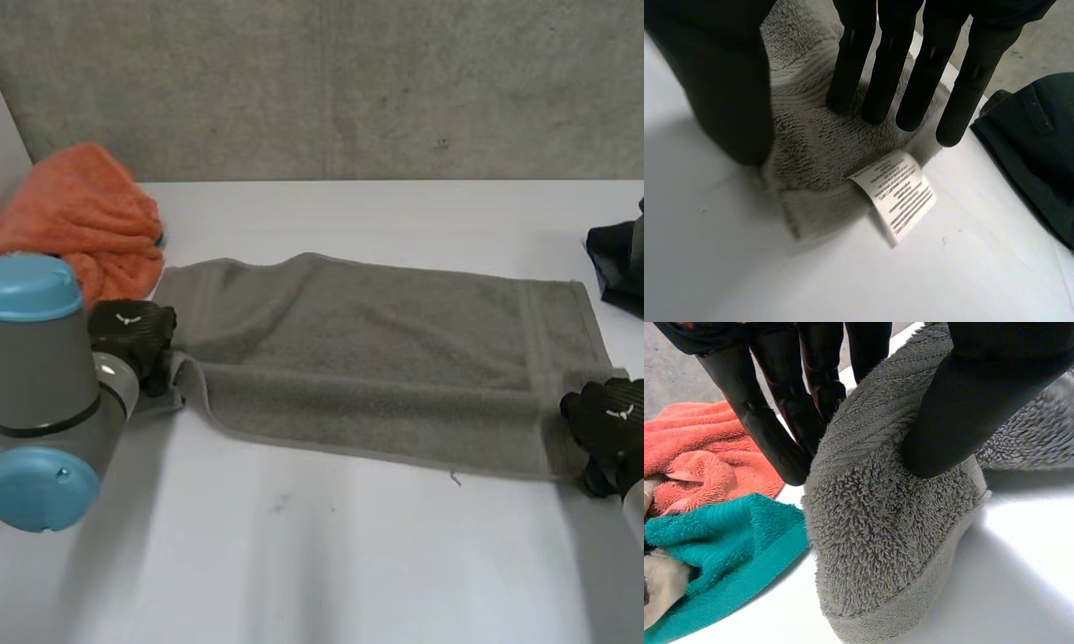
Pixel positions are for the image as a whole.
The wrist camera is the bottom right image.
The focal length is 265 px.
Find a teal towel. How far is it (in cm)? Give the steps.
Position in the image: (718, 543)
Endpoints: (706, 506), (731, 612)
Size in the image = sqrt((731 - 706)^2 + (612 - 506)^2) = 109 px
True size: about 8.5 cm
Distance = focal length * true size / size in the image = 265 * 8.5 / 109 = 20.7 cm
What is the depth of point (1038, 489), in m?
0.14
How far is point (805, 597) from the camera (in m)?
0.16
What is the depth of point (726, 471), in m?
0.25
